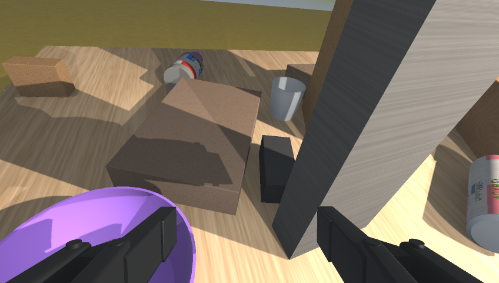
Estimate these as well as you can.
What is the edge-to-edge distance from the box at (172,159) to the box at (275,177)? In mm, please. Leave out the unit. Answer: 13
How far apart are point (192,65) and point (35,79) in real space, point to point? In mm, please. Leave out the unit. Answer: 232
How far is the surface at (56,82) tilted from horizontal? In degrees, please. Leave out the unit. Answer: 90
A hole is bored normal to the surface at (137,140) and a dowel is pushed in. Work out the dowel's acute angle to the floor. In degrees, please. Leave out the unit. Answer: 90
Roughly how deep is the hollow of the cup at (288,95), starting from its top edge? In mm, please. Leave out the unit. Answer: 56
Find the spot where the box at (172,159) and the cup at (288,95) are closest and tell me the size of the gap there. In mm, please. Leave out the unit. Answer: 16
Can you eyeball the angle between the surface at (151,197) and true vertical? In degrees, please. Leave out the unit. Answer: 5
